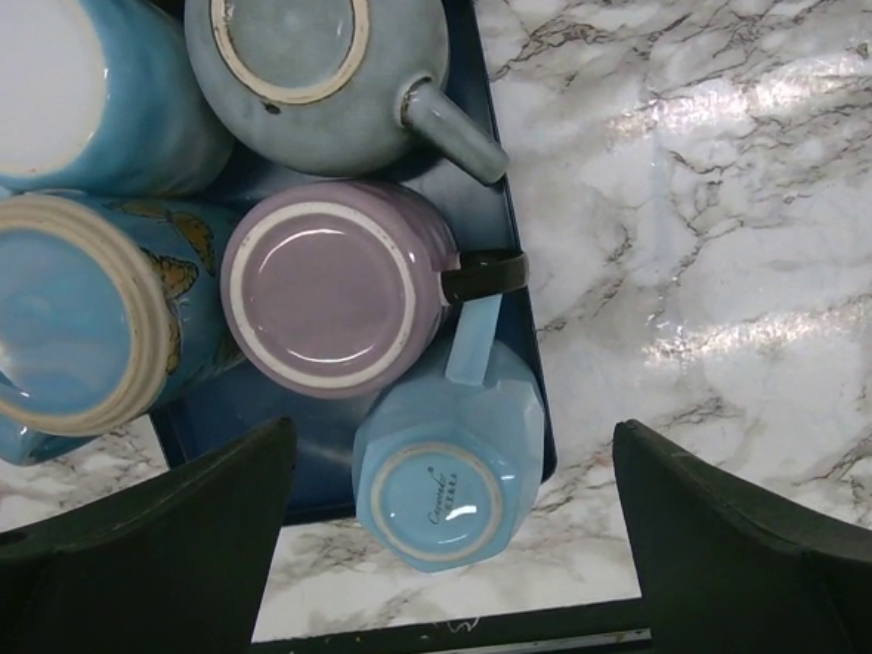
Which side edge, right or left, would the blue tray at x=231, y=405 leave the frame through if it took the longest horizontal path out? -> right
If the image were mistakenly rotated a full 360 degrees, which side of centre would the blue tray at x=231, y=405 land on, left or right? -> left
